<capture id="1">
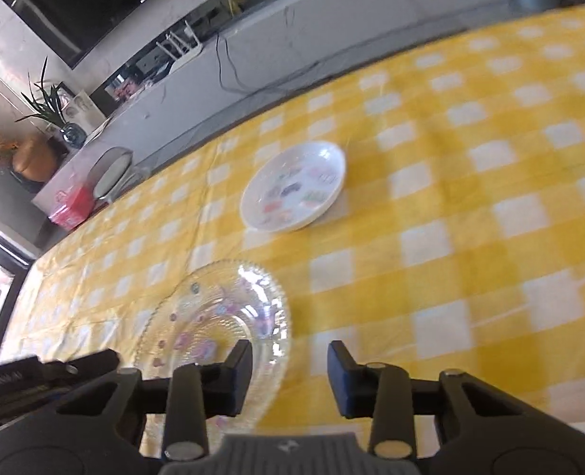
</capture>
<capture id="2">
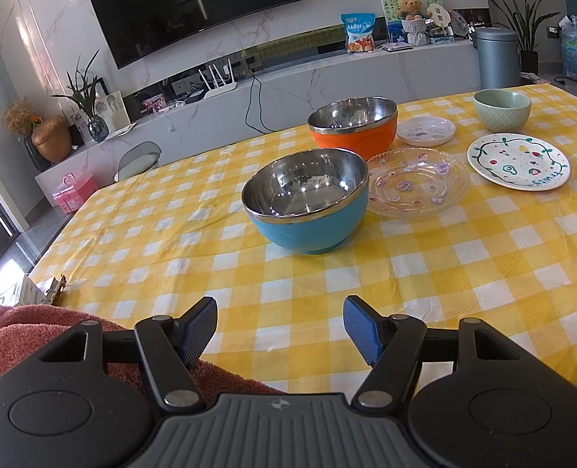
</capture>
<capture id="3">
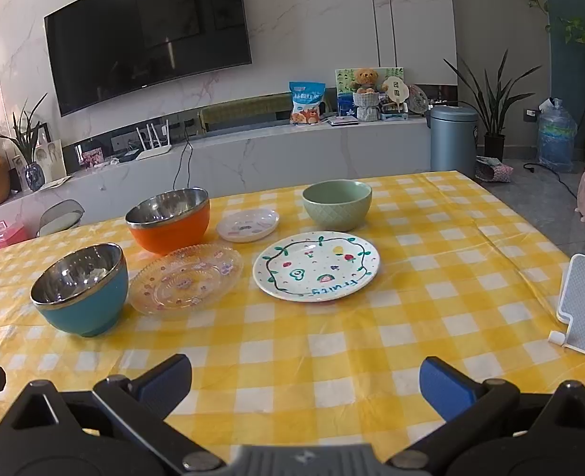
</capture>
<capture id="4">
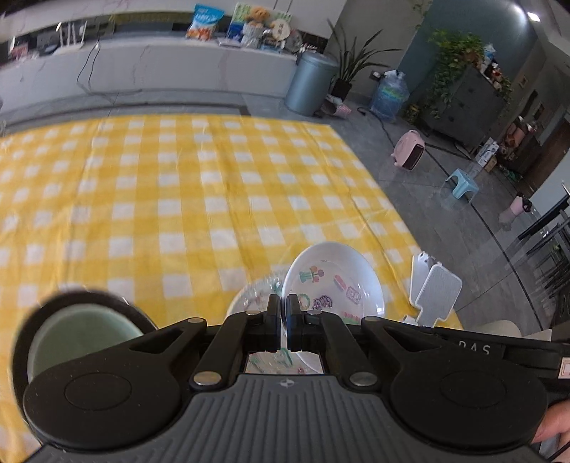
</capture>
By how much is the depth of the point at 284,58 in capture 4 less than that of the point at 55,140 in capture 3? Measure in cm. 50.6
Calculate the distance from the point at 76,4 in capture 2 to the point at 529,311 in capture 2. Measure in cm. 254.7
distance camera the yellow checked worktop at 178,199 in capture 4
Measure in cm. 33.5
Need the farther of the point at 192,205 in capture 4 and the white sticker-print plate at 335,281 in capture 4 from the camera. point at 192,205 in capture 4
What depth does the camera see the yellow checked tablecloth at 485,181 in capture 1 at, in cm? 20.4
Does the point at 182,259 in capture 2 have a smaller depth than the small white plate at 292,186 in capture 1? no
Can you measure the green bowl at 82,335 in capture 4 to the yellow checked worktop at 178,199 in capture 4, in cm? 23.5
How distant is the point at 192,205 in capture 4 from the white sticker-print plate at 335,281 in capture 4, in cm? 23.2
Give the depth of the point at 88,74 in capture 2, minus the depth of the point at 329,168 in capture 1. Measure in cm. 147.2
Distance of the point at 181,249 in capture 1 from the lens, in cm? 33.6
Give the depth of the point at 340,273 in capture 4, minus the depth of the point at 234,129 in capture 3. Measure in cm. -174.9
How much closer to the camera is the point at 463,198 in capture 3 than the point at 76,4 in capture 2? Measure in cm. 87.6
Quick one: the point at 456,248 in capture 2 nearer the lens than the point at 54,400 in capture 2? no
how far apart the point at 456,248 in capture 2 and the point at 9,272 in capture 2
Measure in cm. 273.1
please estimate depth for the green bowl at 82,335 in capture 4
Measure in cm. 13.1
